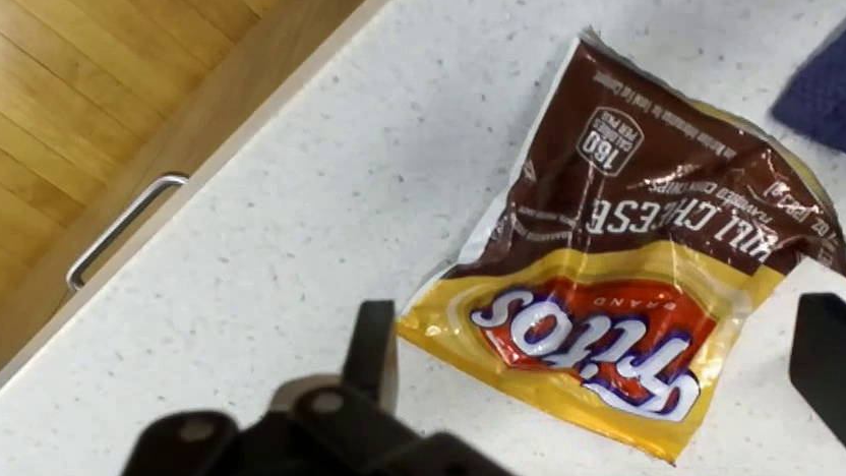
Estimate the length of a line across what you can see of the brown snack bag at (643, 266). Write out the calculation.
True span ≈ 12.3 cm
Edges: (552, 413), (737, 118)
Span in pixels = √((737 − 552)² + (413 − 118)²) = 348 px
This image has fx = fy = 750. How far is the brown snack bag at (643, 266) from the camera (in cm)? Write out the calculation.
Depth = focal length × true span ÷ span in pixels = 750 × 12.3 ÷ 348 = 26.5 cm
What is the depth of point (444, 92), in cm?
22.1
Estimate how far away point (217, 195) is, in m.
0.24
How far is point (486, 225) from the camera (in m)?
0.24
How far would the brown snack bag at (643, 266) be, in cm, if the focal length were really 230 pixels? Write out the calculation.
Depth = focal length × true span ÷ span in pixels = 230 × 12.3 ÷ 348 = 8.1 cm
